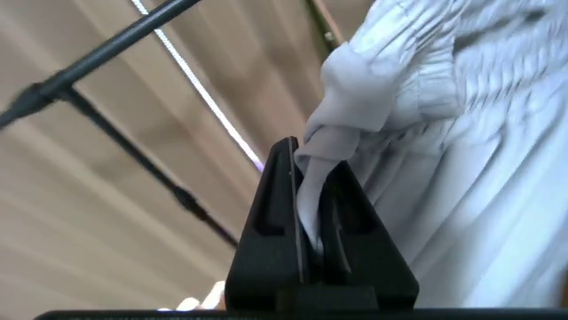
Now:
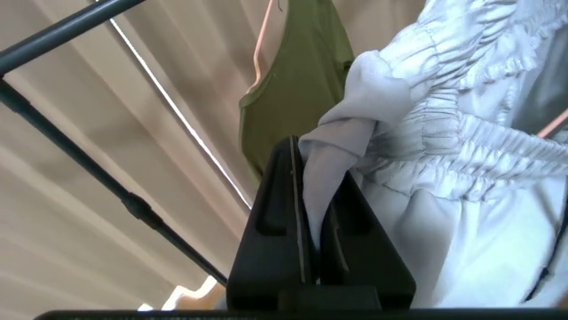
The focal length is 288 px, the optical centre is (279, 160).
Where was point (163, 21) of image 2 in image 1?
[201, 25]
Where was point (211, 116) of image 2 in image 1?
[247, 113]
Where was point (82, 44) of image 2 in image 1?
[129, 53]
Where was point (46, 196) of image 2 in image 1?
[101, 194]
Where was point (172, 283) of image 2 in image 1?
[214, 277]
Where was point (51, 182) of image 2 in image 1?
[106, 181]
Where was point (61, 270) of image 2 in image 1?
[115, 261]
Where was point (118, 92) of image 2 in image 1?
[161, 95]
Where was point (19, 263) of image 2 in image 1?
[81, 254]
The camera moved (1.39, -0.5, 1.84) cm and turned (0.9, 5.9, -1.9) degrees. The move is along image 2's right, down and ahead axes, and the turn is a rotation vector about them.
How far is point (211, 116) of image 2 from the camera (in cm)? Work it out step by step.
In image 1: (247, 113)
Lens distortion: small
Corrected for the turn = (247, 113) rotated by (-0.9, -5.9, 1.9) degrees = (218, 115)
Parallax in x = 218 − 211 = 7 px, too small to triangulate
Depth by eye ≈ 74.4 cm
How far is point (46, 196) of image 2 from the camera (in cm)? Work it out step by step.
In image 1: (101, 194)
Lens distortion: small
Corrected for the turn = (101, 194) rotated by (-0.9, -5.9, 1.9) degrees = (55, 194)
Parallax in x = 55 − 46 = 9 px, too small to triangulate
Depth by eye ≈ 75.9 cm
